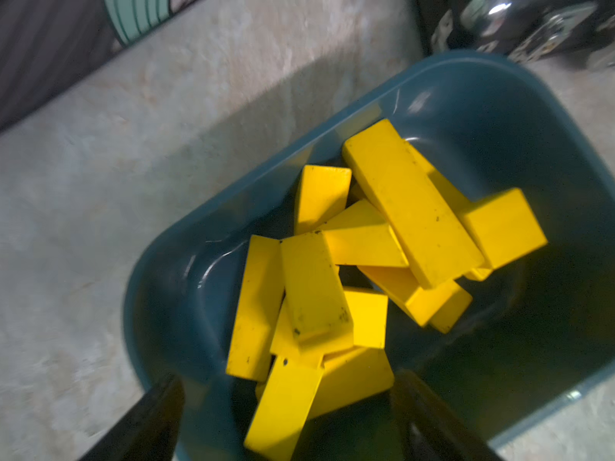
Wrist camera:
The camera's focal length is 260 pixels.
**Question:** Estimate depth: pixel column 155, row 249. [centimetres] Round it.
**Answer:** It's about 13 cm away.

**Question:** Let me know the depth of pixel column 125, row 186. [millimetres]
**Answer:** Around 195 mm.

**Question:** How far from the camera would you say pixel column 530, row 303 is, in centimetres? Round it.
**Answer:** About 18 cm from the camera.

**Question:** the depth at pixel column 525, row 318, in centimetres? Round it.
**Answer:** Approximately 18 cm.

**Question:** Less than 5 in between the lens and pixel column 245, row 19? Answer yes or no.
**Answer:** no

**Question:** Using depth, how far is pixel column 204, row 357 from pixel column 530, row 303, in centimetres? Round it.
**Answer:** Close to 22 cm.

